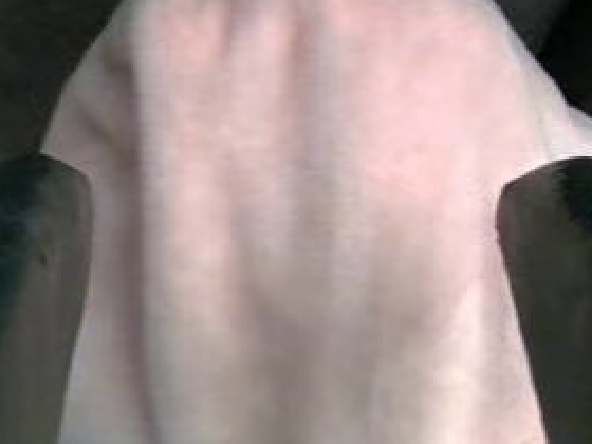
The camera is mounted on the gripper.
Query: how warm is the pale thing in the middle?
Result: can't tell from a photo
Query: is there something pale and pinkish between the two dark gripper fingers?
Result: yes, there's a pale pinkish thing between them.
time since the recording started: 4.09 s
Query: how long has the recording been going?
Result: it's been going for 4.09 s.
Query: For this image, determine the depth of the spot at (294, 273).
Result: 124 mm
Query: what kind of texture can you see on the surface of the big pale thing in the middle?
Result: soft lengthwise ridges and grooves
